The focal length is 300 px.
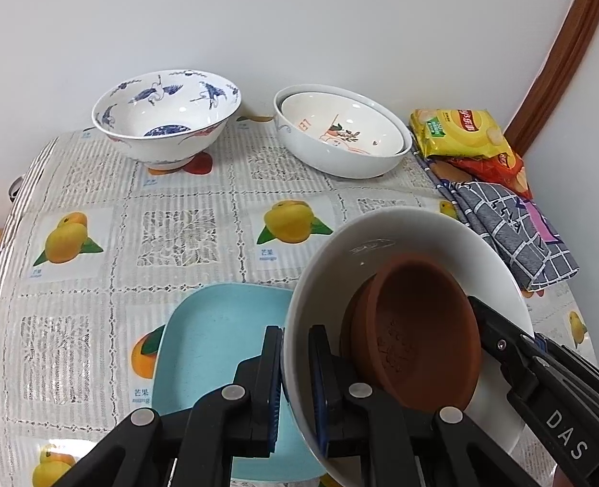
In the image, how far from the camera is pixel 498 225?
1.116ft

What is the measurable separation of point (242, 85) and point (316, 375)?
1.425 ft

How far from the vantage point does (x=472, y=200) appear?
1.222ft

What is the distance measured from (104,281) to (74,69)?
0.325 metres

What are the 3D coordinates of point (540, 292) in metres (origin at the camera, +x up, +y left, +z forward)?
(-0.074, -0.397, 0.362)

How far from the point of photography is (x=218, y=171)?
0.348m

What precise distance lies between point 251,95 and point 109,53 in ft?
0.766

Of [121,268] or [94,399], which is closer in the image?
[94,399]

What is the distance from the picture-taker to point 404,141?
38.5cm

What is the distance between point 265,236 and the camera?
297 mm

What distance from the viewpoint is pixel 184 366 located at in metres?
0.195

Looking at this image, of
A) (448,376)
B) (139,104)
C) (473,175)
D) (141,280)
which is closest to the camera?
(448,376)

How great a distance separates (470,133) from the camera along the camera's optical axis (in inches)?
16.95

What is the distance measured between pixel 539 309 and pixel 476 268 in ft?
1.201

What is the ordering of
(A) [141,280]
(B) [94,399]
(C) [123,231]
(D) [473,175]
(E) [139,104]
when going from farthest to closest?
(D) [473,175] > (E) [139,104] > (C) [123,231] > (A) [141,280] > (B) [94,399]

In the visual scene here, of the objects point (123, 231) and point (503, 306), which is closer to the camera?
point (503, 306)

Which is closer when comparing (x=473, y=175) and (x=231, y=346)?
(x=231, y=346)

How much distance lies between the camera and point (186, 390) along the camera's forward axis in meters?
0.186

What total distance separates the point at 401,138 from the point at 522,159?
0.497 meters

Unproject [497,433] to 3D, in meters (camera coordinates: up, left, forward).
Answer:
(-0.085, -0.091, 0.091)

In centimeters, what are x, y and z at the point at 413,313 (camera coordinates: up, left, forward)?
(-3.3, -5.4, 13.0)

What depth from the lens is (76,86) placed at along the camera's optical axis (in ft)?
0.972

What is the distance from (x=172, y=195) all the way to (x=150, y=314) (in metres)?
0.142
